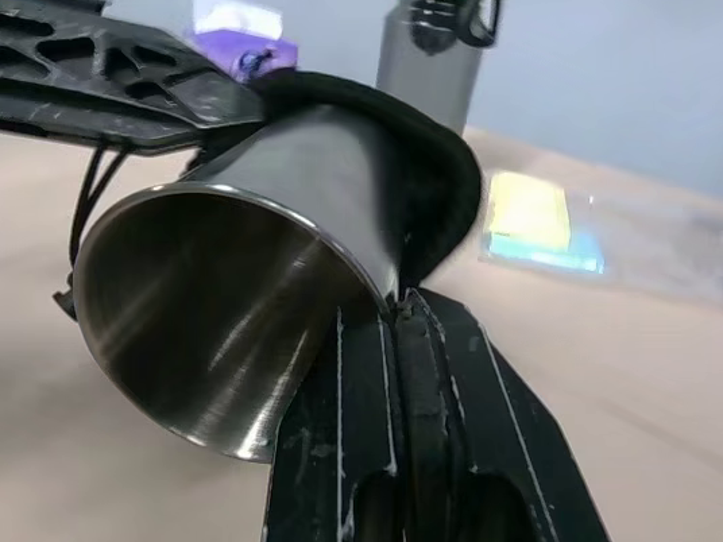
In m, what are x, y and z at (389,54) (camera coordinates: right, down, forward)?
(0.022, -0.169, 0.410)

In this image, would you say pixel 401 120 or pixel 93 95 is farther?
pixel 401 120

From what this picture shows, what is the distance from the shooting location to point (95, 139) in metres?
0.103

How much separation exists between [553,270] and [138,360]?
0.294m

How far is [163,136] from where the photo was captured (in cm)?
10.4

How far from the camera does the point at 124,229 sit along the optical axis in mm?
90

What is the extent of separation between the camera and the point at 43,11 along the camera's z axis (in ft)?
0.335

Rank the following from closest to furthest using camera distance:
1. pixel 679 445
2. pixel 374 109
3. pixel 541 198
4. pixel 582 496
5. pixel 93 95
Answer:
pixel 582 496 → pixel 93 95 → pixel 374 109 → pixel 679 445 → pixel 541 198

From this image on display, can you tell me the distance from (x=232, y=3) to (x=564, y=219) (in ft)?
1.526

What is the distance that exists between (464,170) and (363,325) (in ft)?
0.272

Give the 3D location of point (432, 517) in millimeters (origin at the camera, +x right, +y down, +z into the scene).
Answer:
(8, 28, 62)

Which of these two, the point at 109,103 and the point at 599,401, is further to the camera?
the point at 599,401

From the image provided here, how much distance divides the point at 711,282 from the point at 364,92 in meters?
0.317

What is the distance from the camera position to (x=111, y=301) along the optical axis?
9.4 cm

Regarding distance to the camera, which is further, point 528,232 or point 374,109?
point 528,232

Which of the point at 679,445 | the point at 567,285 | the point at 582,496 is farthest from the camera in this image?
the point at 567,285

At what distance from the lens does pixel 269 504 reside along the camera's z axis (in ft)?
0.184

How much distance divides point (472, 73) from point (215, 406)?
37.4 cm

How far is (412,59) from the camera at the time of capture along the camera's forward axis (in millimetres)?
402

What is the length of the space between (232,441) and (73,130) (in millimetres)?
70

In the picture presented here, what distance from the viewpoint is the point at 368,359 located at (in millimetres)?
69

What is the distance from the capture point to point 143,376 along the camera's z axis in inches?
4.03

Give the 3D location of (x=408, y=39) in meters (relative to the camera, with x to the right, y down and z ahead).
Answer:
(0.035, -0.174, 0.395)
